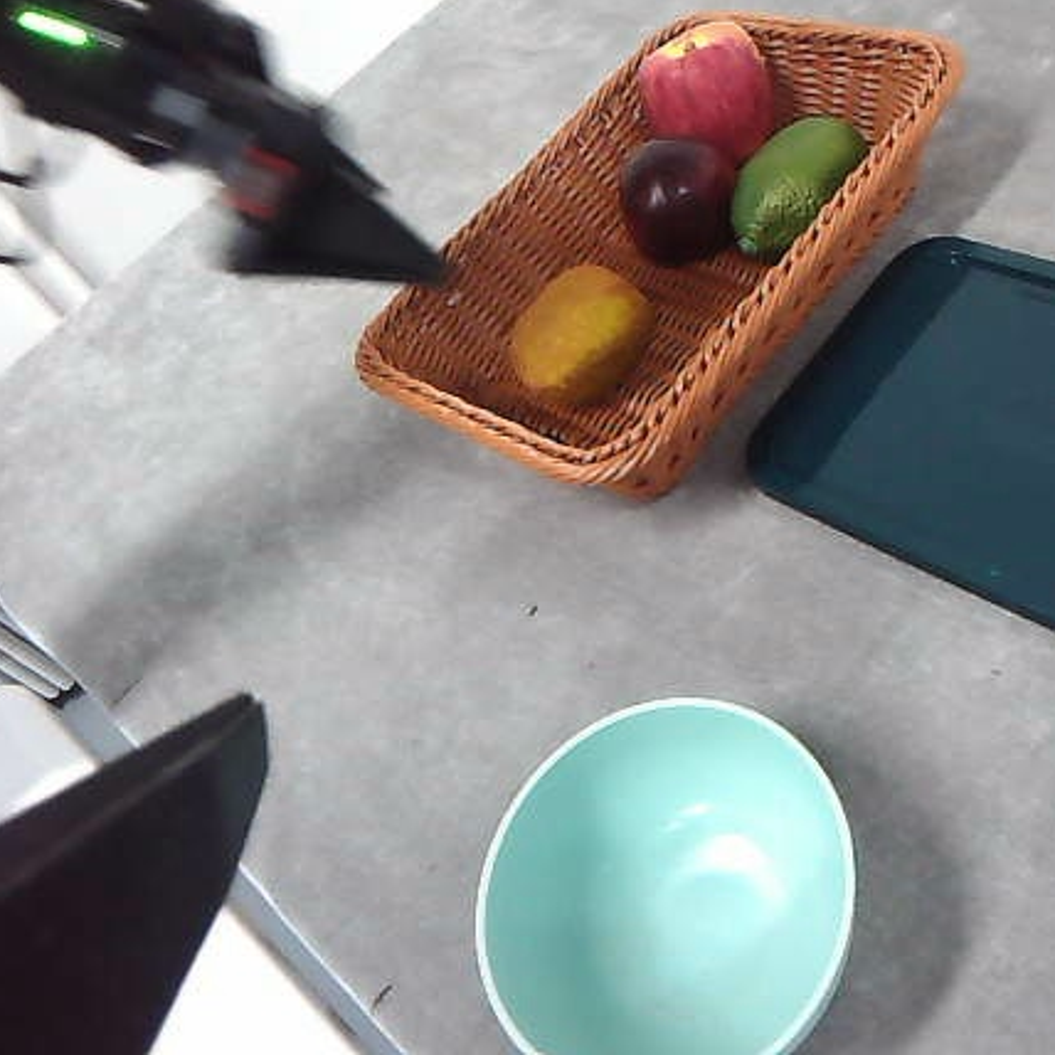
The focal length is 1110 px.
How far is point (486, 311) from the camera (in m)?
0.576
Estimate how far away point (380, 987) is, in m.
0.404
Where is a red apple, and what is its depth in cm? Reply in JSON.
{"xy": [701, 82], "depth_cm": 56.1}
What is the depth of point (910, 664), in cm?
41.4
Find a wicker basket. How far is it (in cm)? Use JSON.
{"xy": [435, 366], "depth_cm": 55.9}
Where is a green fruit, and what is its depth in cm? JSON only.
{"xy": [794, 173], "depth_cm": 51.4}
